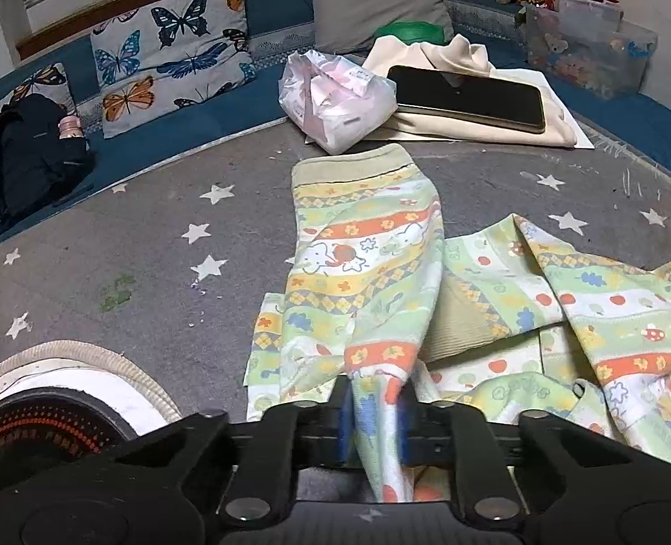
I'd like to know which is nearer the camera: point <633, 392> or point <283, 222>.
point <633, 392>
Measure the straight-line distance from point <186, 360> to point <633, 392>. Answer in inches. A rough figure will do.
9 inches
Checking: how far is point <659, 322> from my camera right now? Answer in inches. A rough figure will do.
7 inches
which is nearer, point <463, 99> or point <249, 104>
point <463, 99>
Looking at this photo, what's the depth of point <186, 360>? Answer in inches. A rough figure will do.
10 inches
